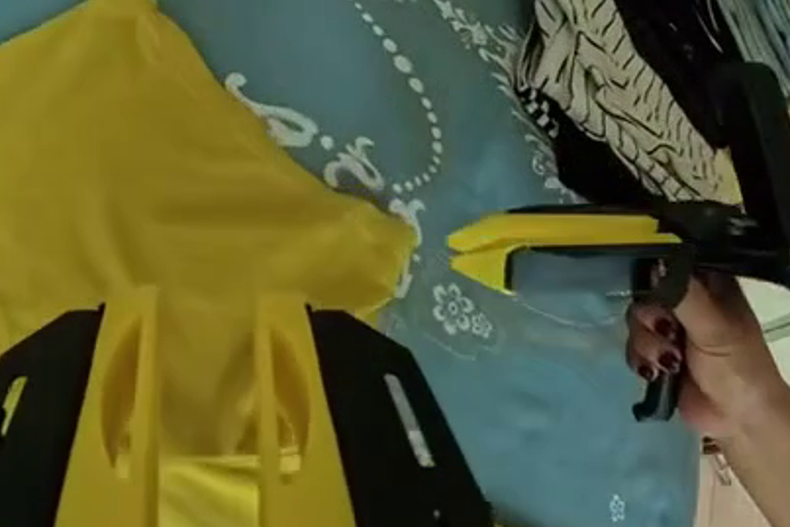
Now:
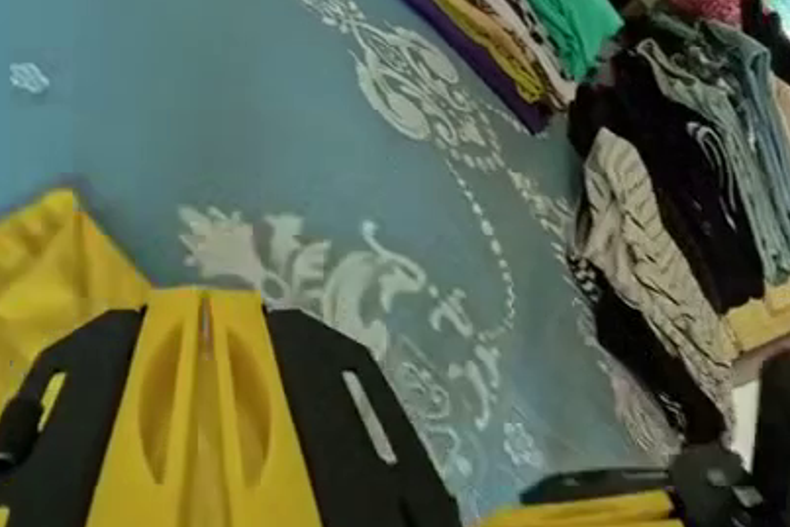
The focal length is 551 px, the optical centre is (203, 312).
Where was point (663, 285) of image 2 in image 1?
[637, 114]
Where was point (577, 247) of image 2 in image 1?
[526, 78]
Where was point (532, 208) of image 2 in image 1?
[466, 39]
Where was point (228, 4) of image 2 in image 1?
out of view
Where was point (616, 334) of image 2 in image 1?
[581, 171]
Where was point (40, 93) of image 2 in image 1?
out of view
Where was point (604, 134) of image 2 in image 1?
out of view
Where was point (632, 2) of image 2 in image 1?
out of view
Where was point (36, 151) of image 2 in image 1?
out of view
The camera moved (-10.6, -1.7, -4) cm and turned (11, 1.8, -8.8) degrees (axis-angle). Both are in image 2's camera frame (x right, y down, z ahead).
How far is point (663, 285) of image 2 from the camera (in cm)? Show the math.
Match in image 1: (637, 114)
Lens distortion: too large to triangulate
Estimated depth ≈ 58.5 cm
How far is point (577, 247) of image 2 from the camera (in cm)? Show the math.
Match in image 1: (526, 78)
Lens distortion: too large to triangulate
Estimated depth ≈ 59.2 cm
